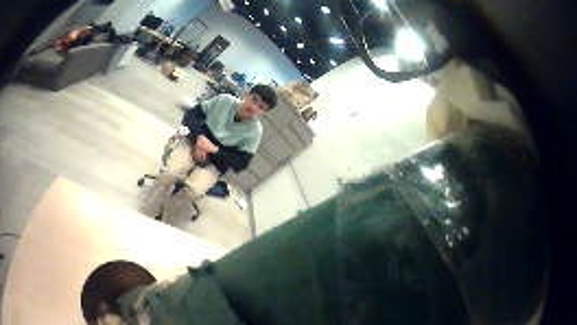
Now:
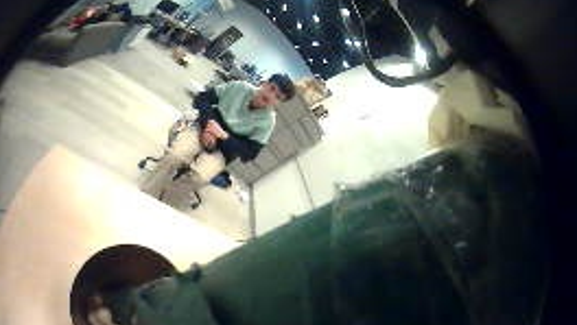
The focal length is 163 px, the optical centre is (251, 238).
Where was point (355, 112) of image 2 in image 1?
[343, 110]
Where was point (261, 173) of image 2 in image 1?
[257, 179]
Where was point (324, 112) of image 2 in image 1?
[313, 114]
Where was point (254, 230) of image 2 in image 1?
[254, 233]
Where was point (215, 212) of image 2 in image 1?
[214, 222]
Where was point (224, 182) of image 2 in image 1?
[221, 192]
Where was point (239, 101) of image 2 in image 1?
[225, 115]
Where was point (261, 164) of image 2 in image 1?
[256, 171]
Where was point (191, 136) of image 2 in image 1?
[183, 152]
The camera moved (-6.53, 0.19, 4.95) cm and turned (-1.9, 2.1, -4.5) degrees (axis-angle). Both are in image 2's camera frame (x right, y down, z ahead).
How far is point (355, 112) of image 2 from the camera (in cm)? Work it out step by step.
Match in image 1: (343, 110)
Lens distortion: too large to triangulate
Estimated depth ~ 164.1 cm
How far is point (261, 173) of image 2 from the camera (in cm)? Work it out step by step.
Match in image 1: (257, 179)
Lens distortion: small
Without the rotation = (257, 179) rotated by (1.9, -2.1, 4.5) degrees = (256, 173)
Shift in x = 256 - 261 = -5 px, too small to triangulate
Estimated depth ~ 243.3 cm
